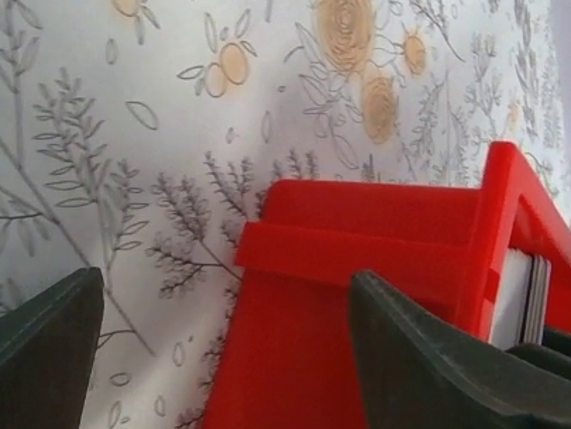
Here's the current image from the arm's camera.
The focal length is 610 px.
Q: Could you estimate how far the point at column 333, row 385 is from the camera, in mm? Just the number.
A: 163
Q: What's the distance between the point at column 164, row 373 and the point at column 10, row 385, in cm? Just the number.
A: 8.4
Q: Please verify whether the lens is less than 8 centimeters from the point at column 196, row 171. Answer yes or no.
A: No.
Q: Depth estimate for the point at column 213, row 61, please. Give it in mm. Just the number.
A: 176
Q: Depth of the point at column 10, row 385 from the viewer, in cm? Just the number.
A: 8.8
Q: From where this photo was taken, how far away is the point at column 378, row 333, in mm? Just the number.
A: 126
